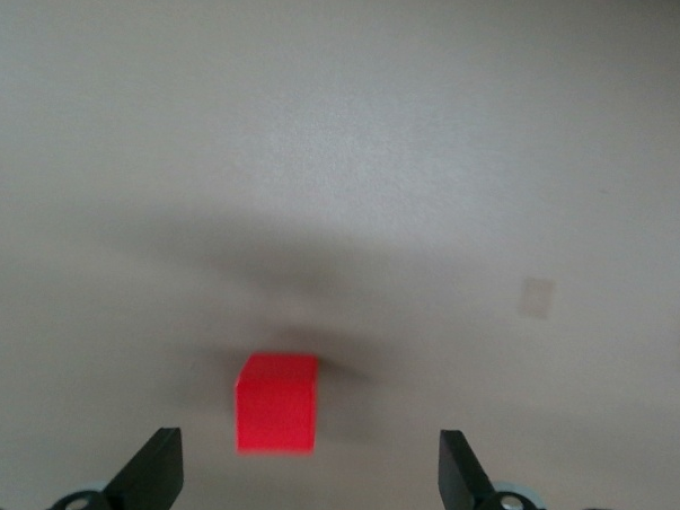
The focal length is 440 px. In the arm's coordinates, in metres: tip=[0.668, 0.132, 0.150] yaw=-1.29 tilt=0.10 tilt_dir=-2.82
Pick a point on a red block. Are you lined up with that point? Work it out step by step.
Red block: at (276, 402)
Going straight down, the gripper lands at: (324, 321)
Error right in the image ≈ -0.029 m
Error up in the image ≈ -0.034 m
Image right, in the arm's axes = (cos(yaw), sin(yaw)) = (cos(-1.29), sin(-1.29)) = (0.277, -0.961)
Image up, in the arm's axes = (-sin(yaw), cos(yaw)) = (0.961, 0.277)
Move = error right × image right + error up × image up = -0.029 × (0.277, -0.961) + (-0.034) × (0.961, 0.277) = (-0.041, 0.018) m
New position = tip + move = (0.668, 0.132) + (-0.041, 0.018) = (0.627, 0.150) m
Distance to move = √((-0.041)² + 0.018²) = 0.045 m
Lined up (within 0.02 m)? 0.045 ≥ 0.02, so no
